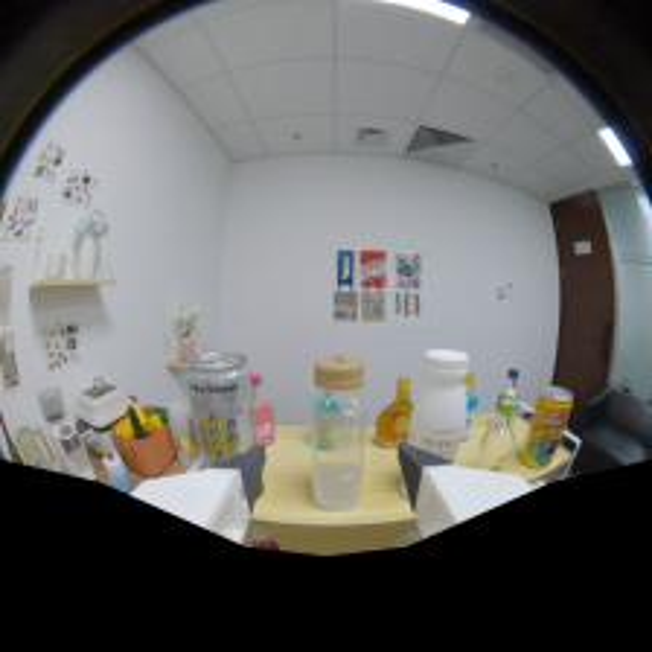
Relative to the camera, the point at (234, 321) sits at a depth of 204 cm.
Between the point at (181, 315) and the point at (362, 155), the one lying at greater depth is the point at (362, 155).
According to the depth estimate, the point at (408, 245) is 195 cm from the camera.
